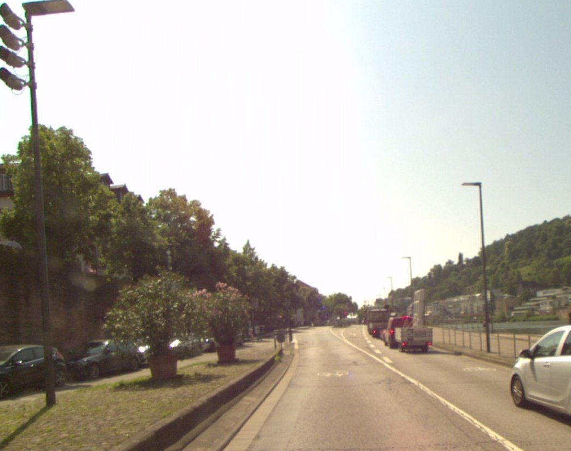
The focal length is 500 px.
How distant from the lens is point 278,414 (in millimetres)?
9098

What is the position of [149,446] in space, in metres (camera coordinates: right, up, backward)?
(-1.52, -2.46, -5.40)

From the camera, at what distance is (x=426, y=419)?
8.03 m

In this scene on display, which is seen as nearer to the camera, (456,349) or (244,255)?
(456,349)

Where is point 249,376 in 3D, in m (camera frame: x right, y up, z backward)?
(-0.92, -3.86, -12.50)

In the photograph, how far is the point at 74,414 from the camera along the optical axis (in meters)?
8.50

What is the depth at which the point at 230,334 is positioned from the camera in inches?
687

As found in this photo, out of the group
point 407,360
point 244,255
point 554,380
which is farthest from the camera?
point 244,255

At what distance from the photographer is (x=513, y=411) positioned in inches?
333

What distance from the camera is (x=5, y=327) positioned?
62.2 feet

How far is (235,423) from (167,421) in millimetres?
1769

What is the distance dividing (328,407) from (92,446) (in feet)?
17.5

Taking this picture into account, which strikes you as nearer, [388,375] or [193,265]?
[388,375]

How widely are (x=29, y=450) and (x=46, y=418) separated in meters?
2.80

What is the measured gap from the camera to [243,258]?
51.9 metres

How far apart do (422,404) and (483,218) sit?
13382 mm

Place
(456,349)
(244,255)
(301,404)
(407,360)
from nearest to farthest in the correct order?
1. (301,404)
2. (407,360)
3. (456,349)
4. (244,255)

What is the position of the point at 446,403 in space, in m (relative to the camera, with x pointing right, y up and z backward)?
(3.41, -3.67, -9.73)

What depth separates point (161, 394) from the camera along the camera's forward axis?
33.6 ft

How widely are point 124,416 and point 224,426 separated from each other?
154 cm

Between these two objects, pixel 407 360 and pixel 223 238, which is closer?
pixel 407 360

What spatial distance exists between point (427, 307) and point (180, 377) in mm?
14635

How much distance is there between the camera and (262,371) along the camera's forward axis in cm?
1442
